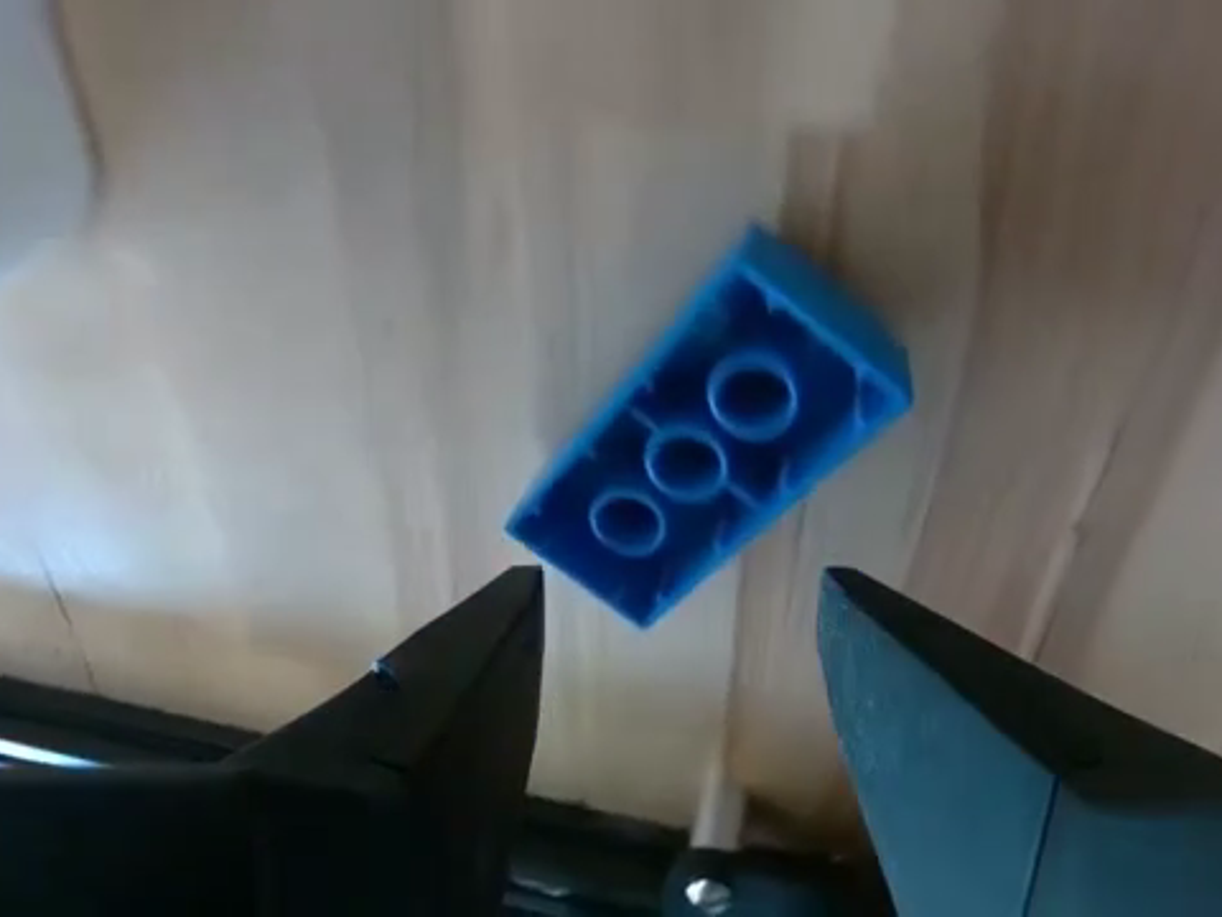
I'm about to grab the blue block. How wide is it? 1.3in.
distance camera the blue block 4.9in.
